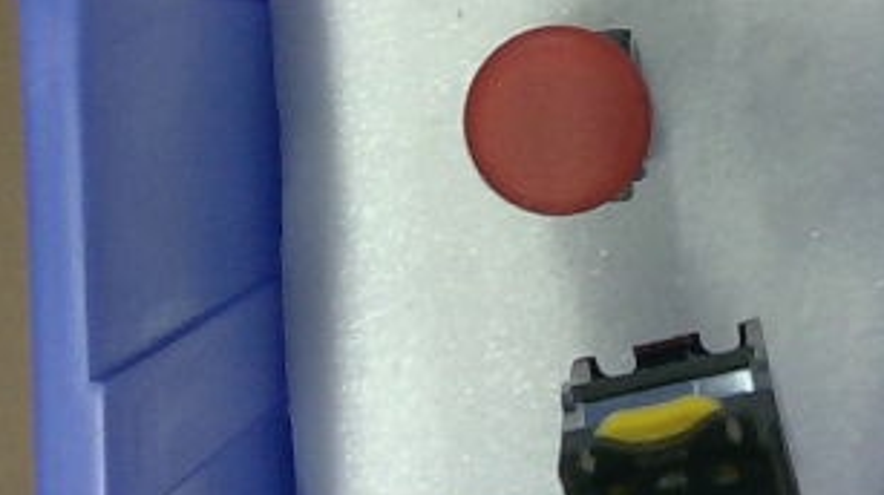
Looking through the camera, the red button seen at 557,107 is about 267 mm away.
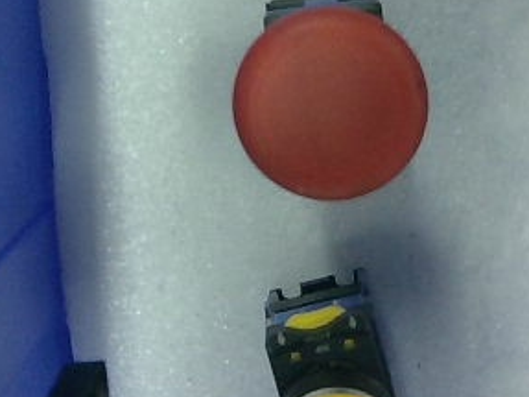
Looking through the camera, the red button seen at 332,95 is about 164 mm away.
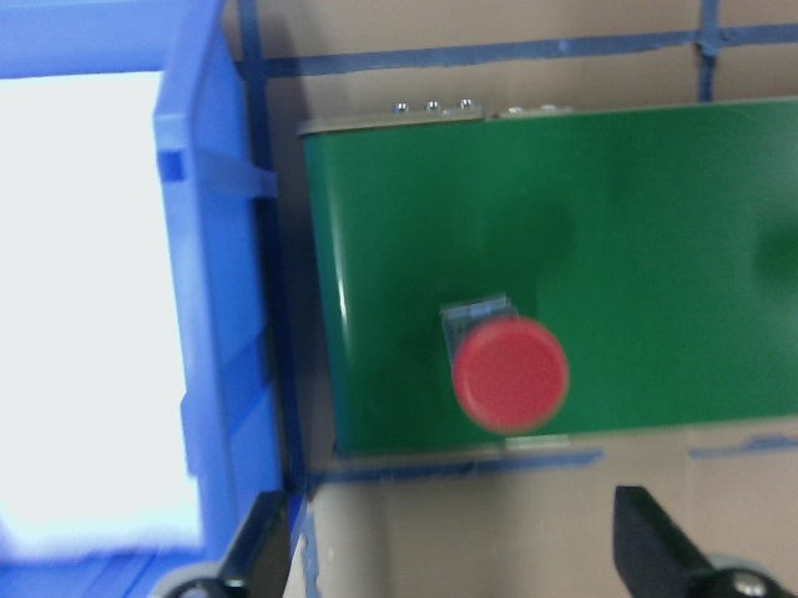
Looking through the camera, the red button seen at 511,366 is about 211 mm away.
